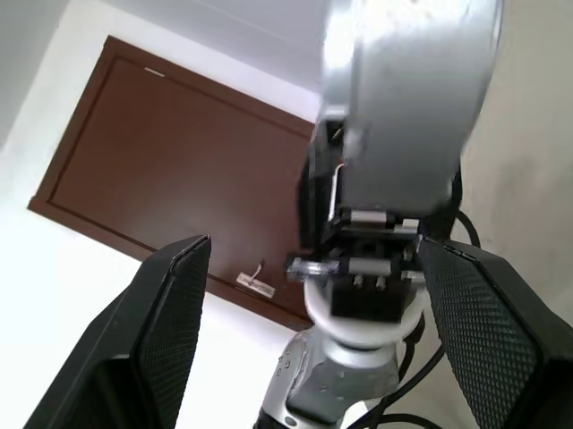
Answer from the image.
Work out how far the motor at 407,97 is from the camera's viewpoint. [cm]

approximately 9 centimetres

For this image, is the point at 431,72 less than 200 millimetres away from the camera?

yes

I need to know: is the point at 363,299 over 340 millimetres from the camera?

no

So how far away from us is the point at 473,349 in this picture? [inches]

approximately 3 inches

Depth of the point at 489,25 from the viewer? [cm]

approximately 9 centimetres

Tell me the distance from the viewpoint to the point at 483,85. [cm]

approximately 9 centimetres

